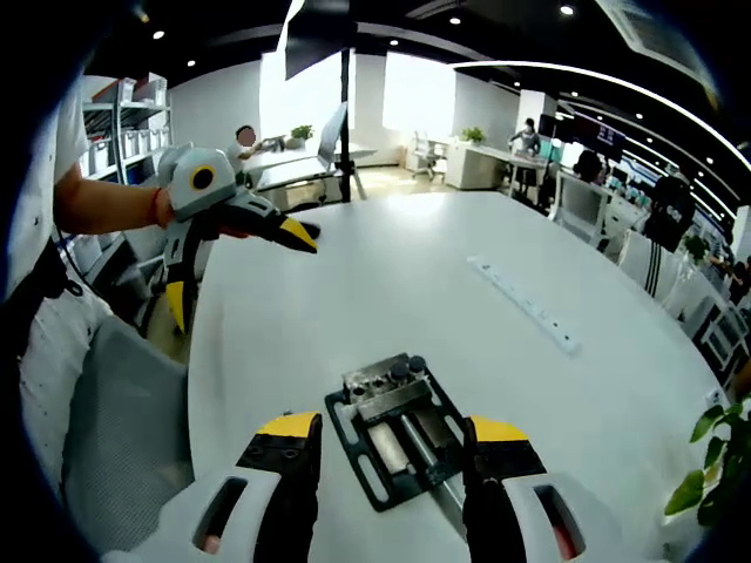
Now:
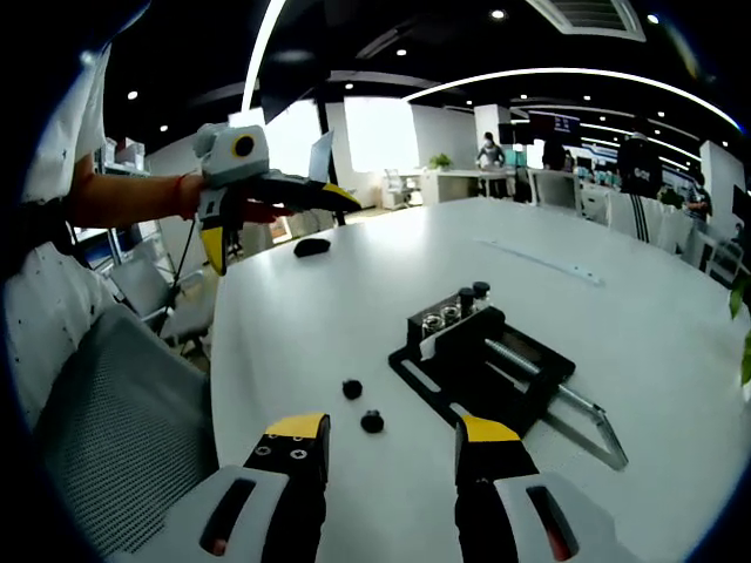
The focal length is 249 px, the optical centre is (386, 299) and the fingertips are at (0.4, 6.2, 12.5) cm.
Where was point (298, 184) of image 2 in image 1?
[259, 216]
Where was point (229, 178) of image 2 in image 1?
[192, 210]
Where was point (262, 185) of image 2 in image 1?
[225, 214]
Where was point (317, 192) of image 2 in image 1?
[275, 228]
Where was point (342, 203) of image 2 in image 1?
[296, 242]
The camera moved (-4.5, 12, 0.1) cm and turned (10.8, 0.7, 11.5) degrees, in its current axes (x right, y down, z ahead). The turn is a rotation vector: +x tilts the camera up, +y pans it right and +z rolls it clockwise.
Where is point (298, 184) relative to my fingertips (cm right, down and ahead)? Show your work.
Match in image 1: (259, 216)
Lens distortion: too large to triangulate
Depth by eye ≈ 24.1 cm
Right of the camera ≈ -9.6 cm
Down from the camera ≈ -12.6 cm
Offset = (right, down, depth) - fingertips = (-9.6, -12.6, 24.1) - (0.4, 6.2, 12.5) = (-10.0, -18.8, 11.6) cm
Between the fingers? no
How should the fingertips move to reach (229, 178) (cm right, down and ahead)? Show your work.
Match in image 1: (192, 210)
Lens distortion: too large to triangulate
Depth by eye ≈ 20.4 cm
Right of the camera ≈ -16.7 cm
Down from the camera ≈ -12.9 cm
Offset = (right, down, depth) - fingertips = (-16.7, -12.9, 20.4) - (0.4, 6.2, 12.5) = (-17.1, -19.1, 7.9) cm
Between the fingers? no
